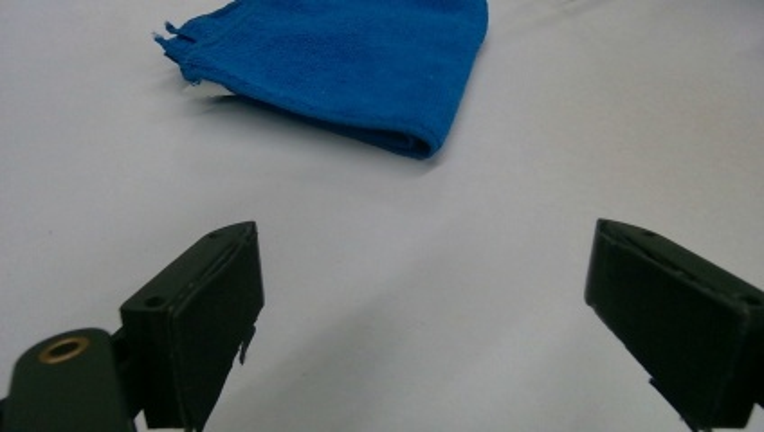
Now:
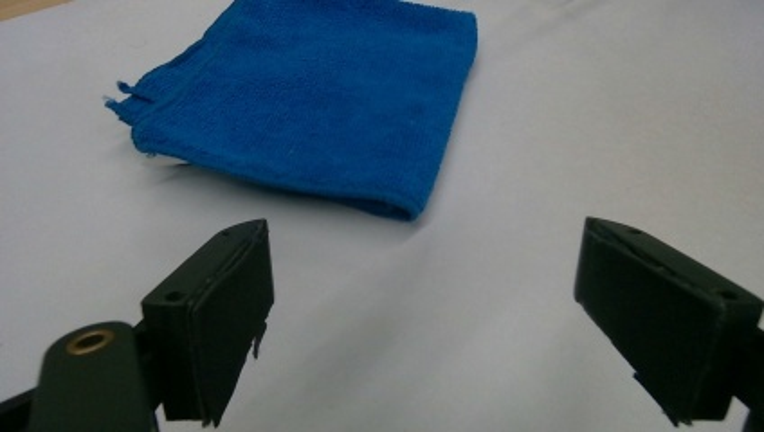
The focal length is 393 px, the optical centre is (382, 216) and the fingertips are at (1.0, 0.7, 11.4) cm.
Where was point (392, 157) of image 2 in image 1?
[414, 100]
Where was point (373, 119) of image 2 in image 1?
[397, 73]
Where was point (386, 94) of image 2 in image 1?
[408, 54]
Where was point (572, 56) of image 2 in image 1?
[570, 45]
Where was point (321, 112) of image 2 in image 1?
[349, 65]
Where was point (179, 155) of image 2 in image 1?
[223, 82]
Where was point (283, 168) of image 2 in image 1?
[317, 102]
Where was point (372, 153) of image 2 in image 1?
[396, 97]
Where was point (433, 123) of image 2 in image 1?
[450, 79]
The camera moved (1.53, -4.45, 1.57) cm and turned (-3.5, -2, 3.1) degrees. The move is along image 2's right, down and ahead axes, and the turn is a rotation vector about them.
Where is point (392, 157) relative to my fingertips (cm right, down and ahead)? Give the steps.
Same point in image 1: (414, 100)
Lens distortion: small
With the camera's turn undone = (414, 100) rotated by (3.5, 2, -3.1) degrees = (422, 71)
Parallax in y = 71 - 157 = -86 px
Pixels from centre = 71 - 216 = -145 px
Depth = (focal length · move down - pixels from centre · move ahead) / parallax = (393 · (-4.45) - (-145) · 1.57) / (-86) = (-1748.85 - (-227.65)) / (-86) = -1521.2 / (-86) = 17.7 cm
Right of the camera = (x - centre x) · depth / focal length = (392 - 382) · 17.7 / 393 = 0.5 cm
Down from the camera = (y - centre y) · depth / focal length = (157 - 216) · 17.7 / 393 = -2.7 cm
Offset = (right, down, depth) - fingertips = (0.5, -2.7, 17.7) - (1.0, 0.7, 11.4) = (-0.5, -3.4, 6.3) cm
Would the fingertips close on that exact spot? no
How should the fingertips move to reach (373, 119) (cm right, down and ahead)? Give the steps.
Same point in image 1: (397, 73)
Lens distortion: small
With the camera's turn undone = (397, 73) rotated by (3.5, 2, -3.1) degrees = (403, 44)
Parallax in y = 44 - 119 = -75 px
Pixels from centre = 44 - 216 = -172 px
Depth = (focal length · move down - pixels from centre · move ahead) / parallax = (393 · (-4.45) - (-172) · 1.57) / (-75) = (-1748.85 - (-270.04)) / (-75) = -1478.81 / (-75) = 19.7 cm
Right of the camera = (x - centre x) · depth / focal length = (373 - 382) · 19.7 / 393 = -0.5 cm
Down from the camera = (y - centre y) · depth / focal length = (119 - 216) · 19.7 / 393 = -4.9 cm
Offset = (right, down, depth) - fingertips = (-0.5, -4.9, 19.7) - (1.0, 0.7, 11.4) = (-1.5, -5.6, 8.3) cm
Would the fingertips close on that exact spot? no
